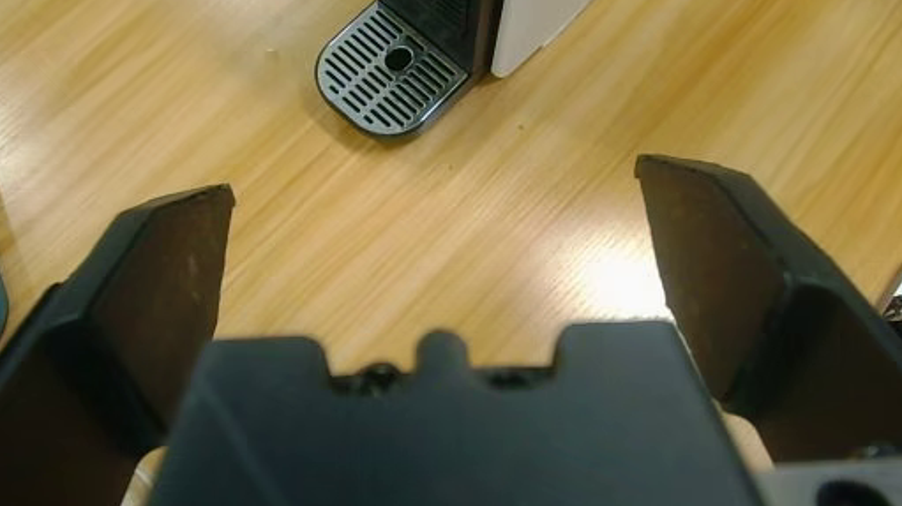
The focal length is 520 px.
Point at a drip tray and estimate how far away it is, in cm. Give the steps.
Pixel: (383, 76)
Endpoints: (336, 38), (434, 117)
Size in the image = √((434 - 336)² + (117 - 38)²) = 126 px
Physical size ≈ 8.3 cm
Distance from the camera = focal length × physical size / size in the image = 520 × 8.3 / 126 = 34.3 cm
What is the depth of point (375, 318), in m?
0.321
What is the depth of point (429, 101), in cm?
33.2
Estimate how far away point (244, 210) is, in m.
0.338
